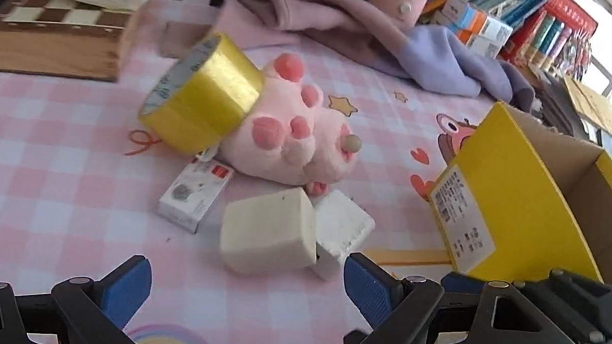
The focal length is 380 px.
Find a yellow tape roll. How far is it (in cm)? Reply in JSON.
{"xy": [202, 92], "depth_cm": 22.8}
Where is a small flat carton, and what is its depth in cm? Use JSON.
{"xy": [195, 194], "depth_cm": 25.1}
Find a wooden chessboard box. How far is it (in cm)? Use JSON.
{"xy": [55, 35], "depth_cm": 29.0}
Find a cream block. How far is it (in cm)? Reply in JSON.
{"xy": [267, 237], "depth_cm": 21.2}
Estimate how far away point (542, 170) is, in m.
0.204
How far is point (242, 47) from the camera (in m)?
0.417
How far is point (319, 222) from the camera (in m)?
0.245
